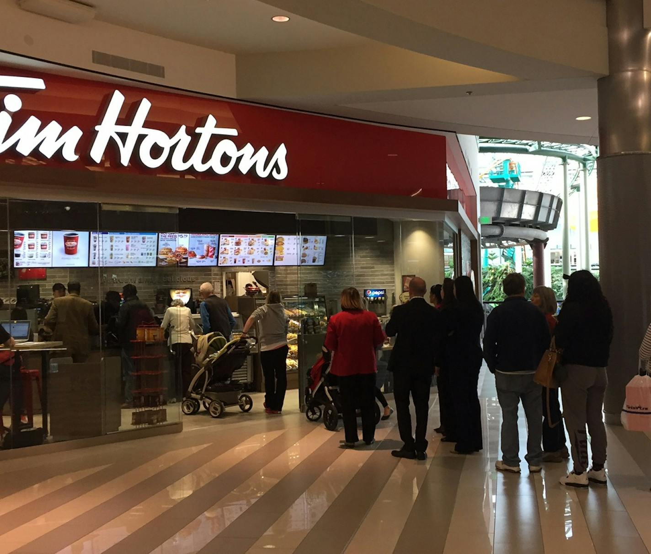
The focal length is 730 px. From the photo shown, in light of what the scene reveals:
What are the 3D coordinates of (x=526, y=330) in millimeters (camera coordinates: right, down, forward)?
(1553, 409, 5637)

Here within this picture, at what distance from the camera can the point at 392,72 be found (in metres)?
8.20

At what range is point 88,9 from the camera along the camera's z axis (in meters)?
6.84

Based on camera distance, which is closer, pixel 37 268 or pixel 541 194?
pixel 37 268

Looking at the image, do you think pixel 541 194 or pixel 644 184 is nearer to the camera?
pixel 644 184

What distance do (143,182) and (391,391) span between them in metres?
4.62

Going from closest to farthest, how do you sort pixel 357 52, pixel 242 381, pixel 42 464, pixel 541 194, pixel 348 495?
pixel 348 495 → pixel 42 464 → pixel 357 52 → pixel 242 381 → pixel 541 194

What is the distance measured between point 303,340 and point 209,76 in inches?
131

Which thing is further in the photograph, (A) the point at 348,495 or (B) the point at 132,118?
(B) the point at 132,118

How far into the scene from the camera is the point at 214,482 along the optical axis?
18.8 ft

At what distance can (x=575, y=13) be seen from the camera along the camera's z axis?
24.0 feet

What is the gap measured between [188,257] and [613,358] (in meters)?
6.14

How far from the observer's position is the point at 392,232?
9891 mm

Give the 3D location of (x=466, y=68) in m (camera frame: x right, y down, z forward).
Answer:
(1.57, -2.32, 8.12)

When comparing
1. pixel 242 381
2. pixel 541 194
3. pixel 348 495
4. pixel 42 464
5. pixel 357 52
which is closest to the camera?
pixel 348 495

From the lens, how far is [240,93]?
8.52 m

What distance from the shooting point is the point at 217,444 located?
721 cm

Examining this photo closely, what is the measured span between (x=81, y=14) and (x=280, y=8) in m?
2.45

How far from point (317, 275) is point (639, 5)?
464cm

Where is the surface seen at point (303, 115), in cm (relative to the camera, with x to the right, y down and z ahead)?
(-28, -205, 930)

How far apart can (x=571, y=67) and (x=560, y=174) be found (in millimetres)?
23203

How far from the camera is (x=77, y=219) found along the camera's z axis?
7.18m

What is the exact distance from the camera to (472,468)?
601 centimetres
